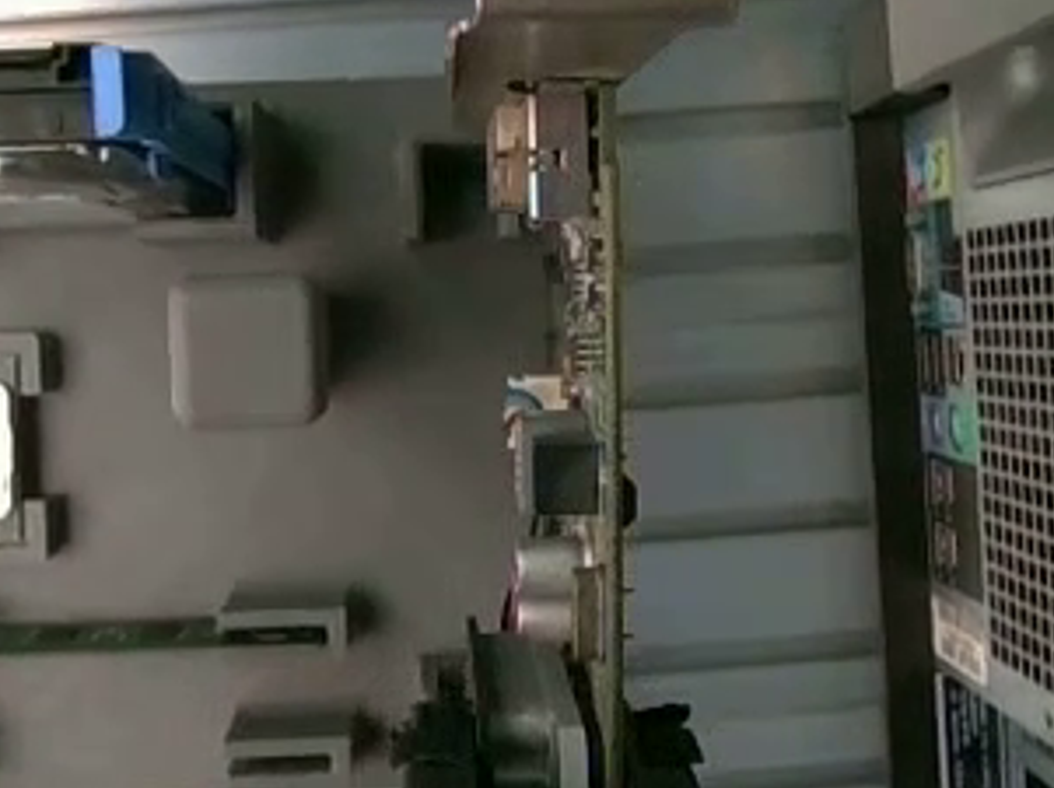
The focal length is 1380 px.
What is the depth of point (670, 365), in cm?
40.9
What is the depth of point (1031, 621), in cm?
32.9
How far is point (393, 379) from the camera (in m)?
0.40
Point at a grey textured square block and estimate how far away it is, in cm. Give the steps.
Location: (243, 327)
Edge pixels: (241, 274), (250, 424)
Span in the image = √((250 − 241)² + (424 − 274)²) = 150 px
Actual span ≈ 2.9 cm
Depth = focal length × actual span / span in the image = 1380 × 2.9 / 150 = 26.7 cm
